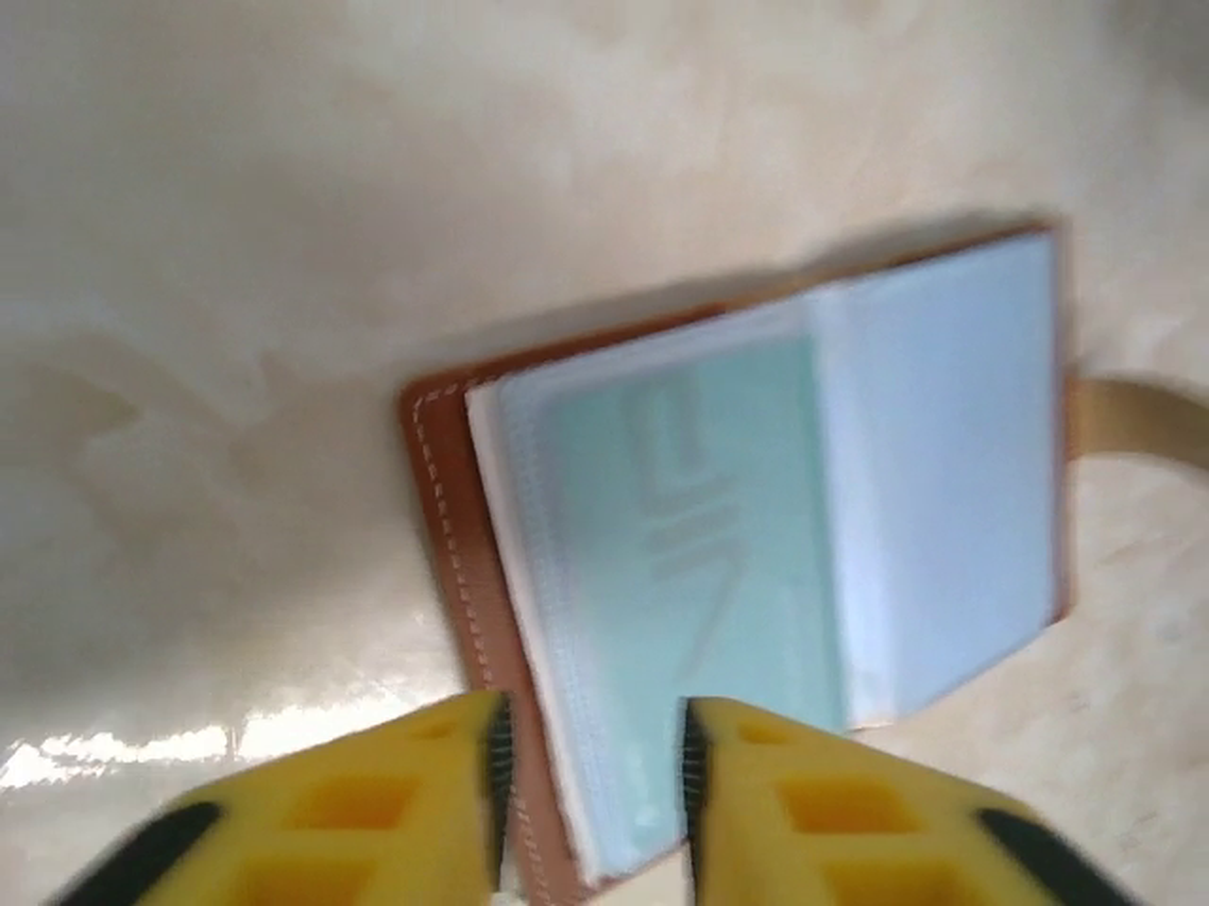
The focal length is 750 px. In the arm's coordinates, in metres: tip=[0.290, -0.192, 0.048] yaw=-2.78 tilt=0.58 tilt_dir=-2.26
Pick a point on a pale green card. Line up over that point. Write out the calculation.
Pale green card: at (682, 548)
Where the gripper would land: (505, 644)
Offset right in the picture ~ 0.031 m
Offset up in the picture ~ 0.013 m
Picture right, in the arm's axes = (cos(yaw), sin(yaw)) = (cos(-2.78), sin(-2.78)) = (-0.935, -0.354)
Picture up, in the arm's axes = (-sin(yaw), cos(yaw)) = (0.354, -0.935)
Move = offset right * picture right + offset up * picture up = 0.031 * (-0.935, -0.354) + 0.013 * (0.354, -0.935) = (-0.024, -0.023) m
Goal = tip + move = (0.290, -0.192) + (-0.024, -0.023) = (0.266, -0.215) m
Length of the move = sqrt((-0.024)**2 + (-0.023)**2) = 0.033 m
Lined up to begin with (within 0.02 m)? 0.033 >= 0.02, so no
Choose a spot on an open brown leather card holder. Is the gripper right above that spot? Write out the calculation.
Open brown leather card holder: at (441, 548)
Where the gripper would land: (505, 644)
Offset right in the picture ~ -0.010 m
Offset up in the picture ~ 0.017 m
Picture right, in the arm's axes = (cos(yaw), sin(yaw)) = (cos(-2.78), sin(-2.78)) = (-0.935, -0.354)
Picture up, in the arm's axes = (-sin(yaw), cos(yaw)) = (0.354, -0.935)
Move = offset right * picture right + offset up * picture up = -0.010 * (-0.935, -0.354) + 0.017 * (0.354, -0.935) = (0.015, -0.012) m
Goal = tip + move = (0.290, -0.192) + (0.015, -0.012) = (0.305, -0.204) m
Length of the move = sqrt(0.015**2 + (-0.012)**2) = 0.019 m
Lined up (within 0.02 m)? 0.019 < 0.02, so yes
